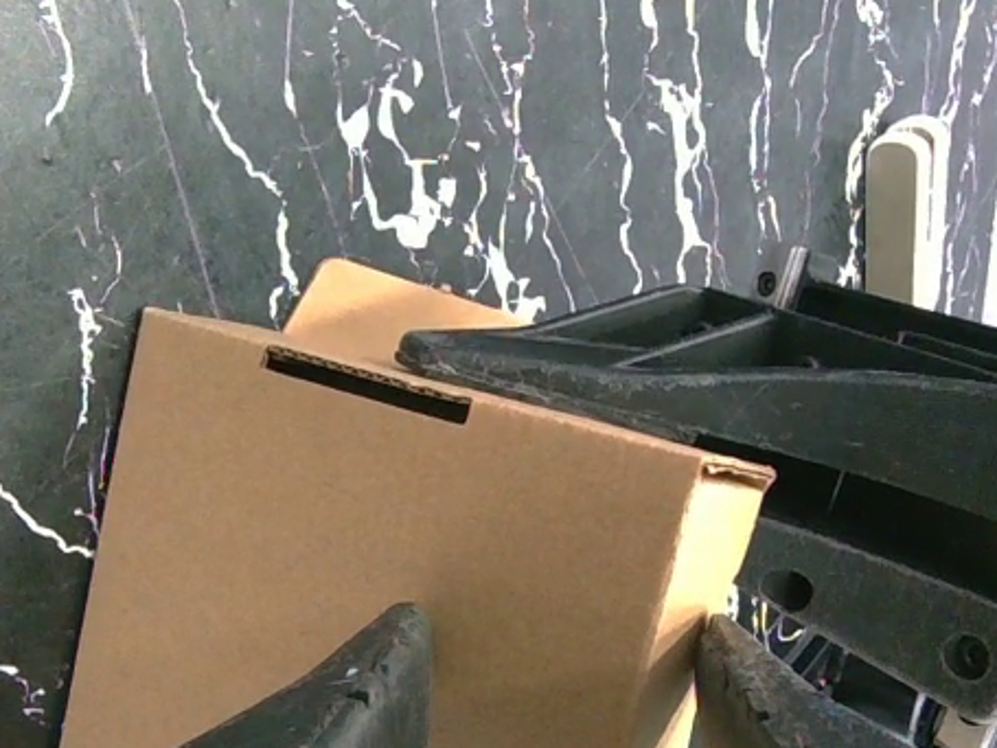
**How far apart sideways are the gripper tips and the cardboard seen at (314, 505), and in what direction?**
0.04 metres left to line up with the cardboard seen at (314, 505).

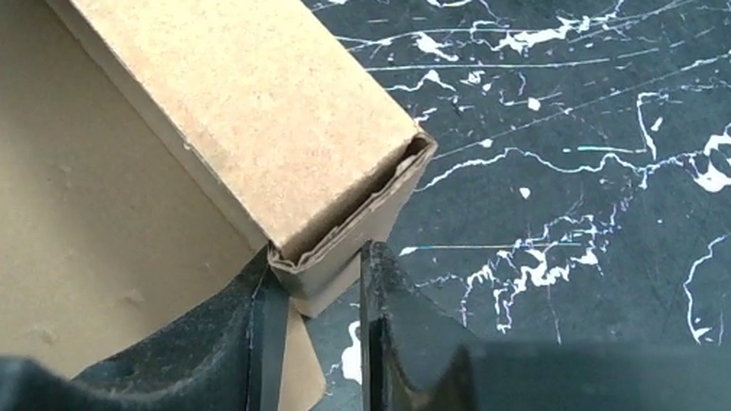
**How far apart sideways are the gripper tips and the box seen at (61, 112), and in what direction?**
0.10 metres left to line up with the box seen at (61, 112).

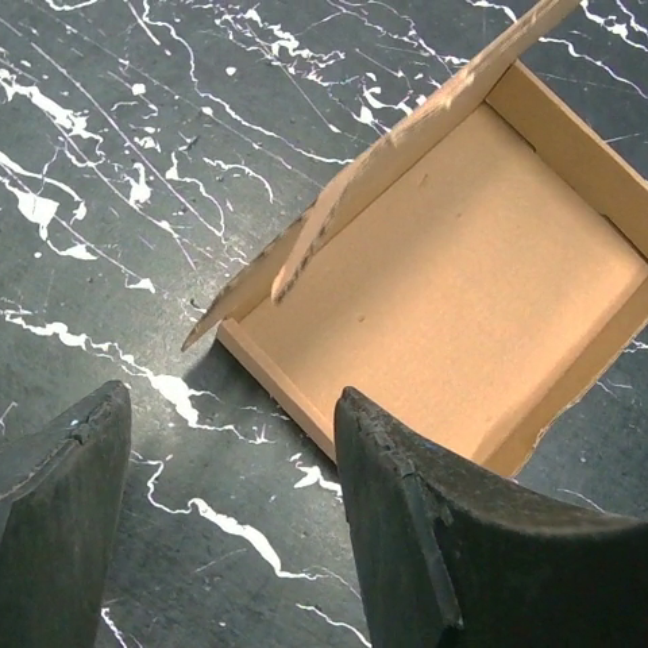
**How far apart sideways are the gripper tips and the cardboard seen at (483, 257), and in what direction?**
0.12 metres right to line up with the cardboard seen at (483, 257).

